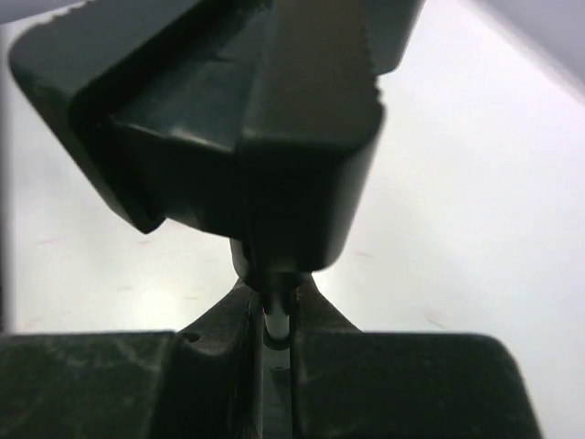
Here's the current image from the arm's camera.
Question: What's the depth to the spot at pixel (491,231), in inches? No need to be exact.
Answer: 15 in.

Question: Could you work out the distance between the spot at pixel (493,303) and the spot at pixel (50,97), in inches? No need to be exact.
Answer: 15 in.

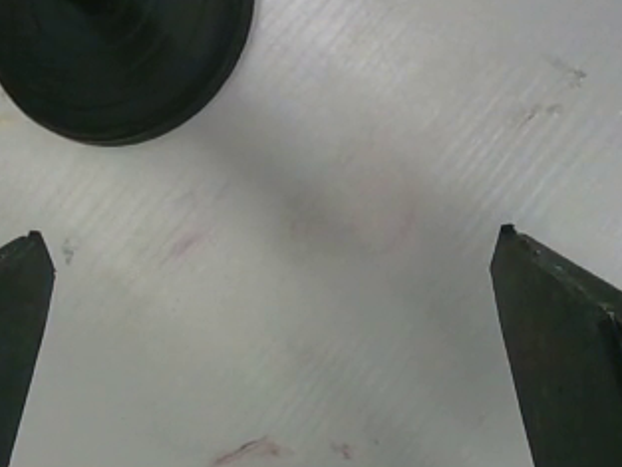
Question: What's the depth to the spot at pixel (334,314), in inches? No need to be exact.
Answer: 11 in.

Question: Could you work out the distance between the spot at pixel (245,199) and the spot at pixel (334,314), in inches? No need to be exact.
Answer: 2 in.

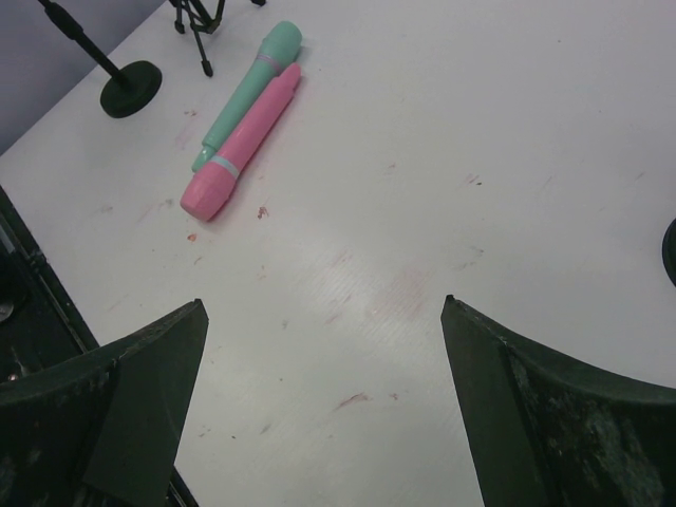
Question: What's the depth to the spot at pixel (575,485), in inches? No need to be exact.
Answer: 3 in.

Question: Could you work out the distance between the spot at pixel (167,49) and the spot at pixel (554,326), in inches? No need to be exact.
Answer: 28 in.

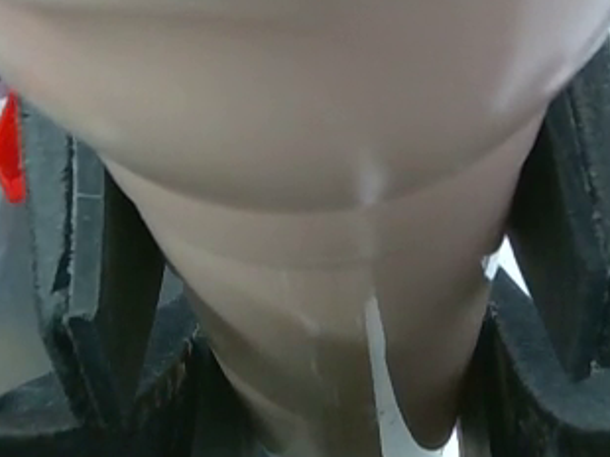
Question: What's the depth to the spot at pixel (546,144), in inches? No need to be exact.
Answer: 3 in.

